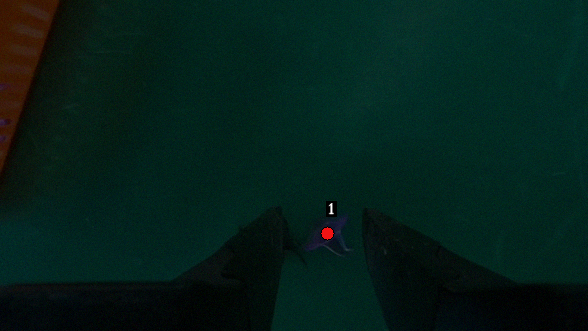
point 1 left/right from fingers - right 0.4cm
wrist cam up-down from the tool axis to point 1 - down 2.0cm
